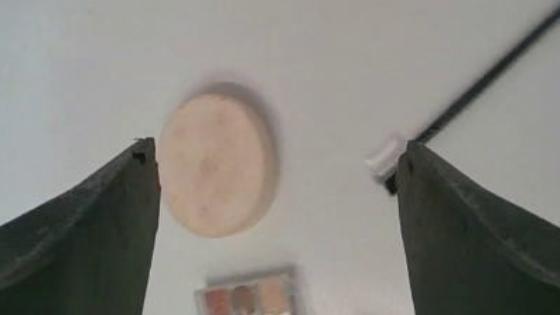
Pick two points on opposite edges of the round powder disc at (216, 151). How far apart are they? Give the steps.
Physical span: about 8.9 cm
Edges: (203, 92), (234, 233)
Apparent span = sqrt((234 - 203)^2 + (233 - 92)^2) = 144 px
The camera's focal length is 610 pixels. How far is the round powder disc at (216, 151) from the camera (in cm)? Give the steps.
Distance from the camera = focal length * physical span / apparent span = 610 * 8.9 / 144 = 37.7 cm
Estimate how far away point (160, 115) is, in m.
0.423
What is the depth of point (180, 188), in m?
0.394
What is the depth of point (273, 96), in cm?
37.2
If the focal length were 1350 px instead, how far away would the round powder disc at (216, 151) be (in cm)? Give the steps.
Distance from the camera = focal length * physical span / apparent span = 1350 * 8.9 / 144 = 83.4 cm
